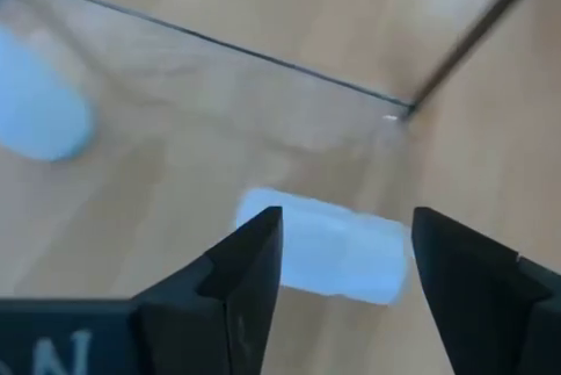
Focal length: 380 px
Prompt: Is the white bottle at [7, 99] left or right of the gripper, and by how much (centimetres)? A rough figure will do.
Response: left: 11 cm

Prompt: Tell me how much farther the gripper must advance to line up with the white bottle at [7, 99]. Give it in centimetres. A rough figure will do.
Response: 2 cm

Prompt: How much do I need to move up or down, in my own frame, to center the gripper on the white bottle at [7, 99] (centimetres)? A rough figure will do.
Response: up: 3 cm

